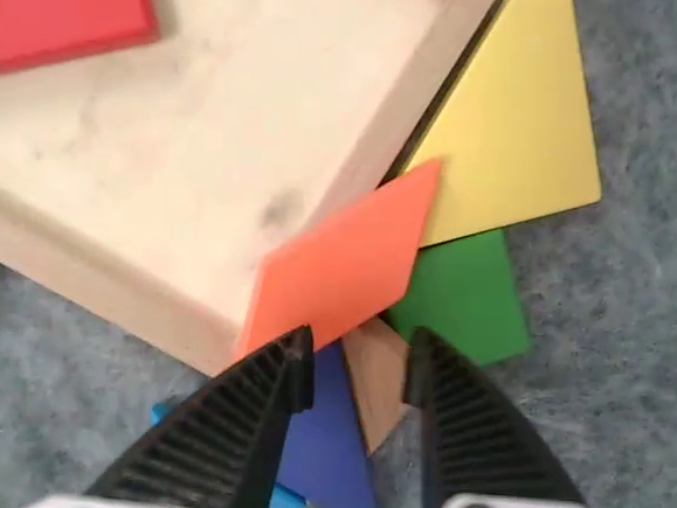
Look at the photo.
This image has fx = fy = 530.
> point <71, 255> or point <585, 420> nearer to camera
Point <71, 255>.
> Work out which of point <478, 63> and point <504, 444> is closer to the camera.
Point <504, 444>.
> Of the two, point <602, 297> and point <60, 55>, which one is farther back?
Point <602, 297>.
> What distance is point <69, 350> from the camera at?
About 0.142 m.
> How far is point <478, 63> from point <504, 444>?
About 0.092 m.
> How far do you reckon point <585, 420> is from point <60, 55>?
About 0.172 m.
